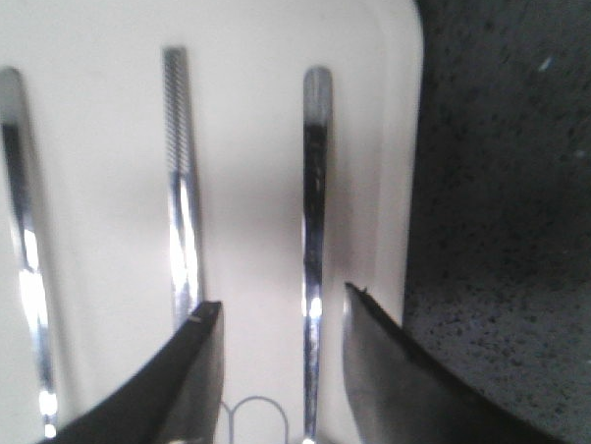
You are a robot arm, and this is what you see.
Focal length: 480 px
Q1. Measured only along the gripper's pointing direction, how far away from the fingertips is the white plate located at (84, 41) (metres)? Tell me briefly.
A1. 0.076 m along the approach axis.

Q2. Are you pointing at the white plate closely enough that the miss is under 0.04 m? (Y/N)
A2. N

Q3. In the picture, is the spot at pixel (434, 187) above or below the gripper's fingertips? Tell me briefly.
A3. The spot at pixel (434, 187) appears above the gripper's fingertips in the picture.

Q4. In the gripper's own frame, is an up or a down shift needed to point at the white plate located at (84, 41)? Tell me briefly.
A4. The gripper should go up.

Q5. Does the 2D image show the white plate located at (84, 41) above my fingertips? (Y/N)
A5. Y.

